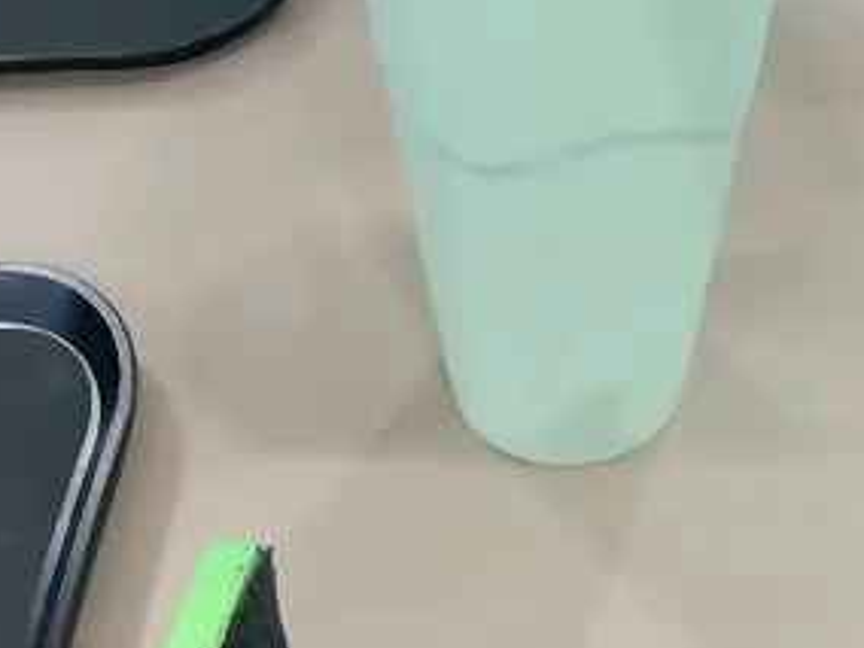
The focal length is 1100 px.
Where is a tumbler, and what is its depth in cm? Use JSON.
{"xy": [564, 98], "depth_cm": 19.6}
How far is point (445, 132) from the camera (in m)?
0.213
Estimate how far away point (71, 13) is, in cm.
44.6
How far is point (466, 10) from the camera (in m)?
0.186
